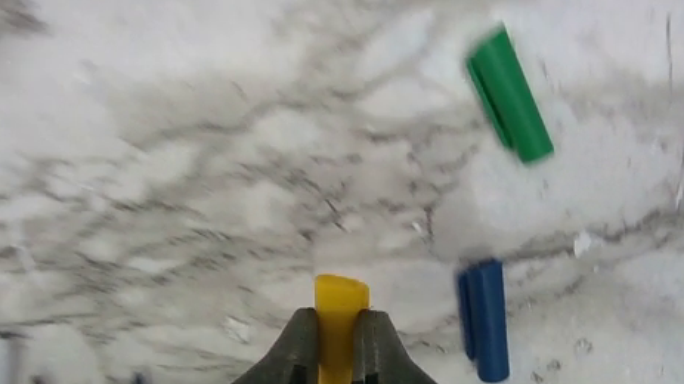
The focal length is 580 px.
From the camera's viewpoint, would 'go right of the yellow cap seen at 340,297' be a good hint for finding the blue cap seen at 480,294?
yes
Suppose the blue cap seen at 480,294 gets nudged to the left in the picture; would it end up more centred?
yes
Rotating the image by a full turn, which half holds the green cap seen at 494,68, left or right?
right
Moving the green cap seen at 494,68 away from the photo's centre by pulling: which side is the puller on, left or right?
right
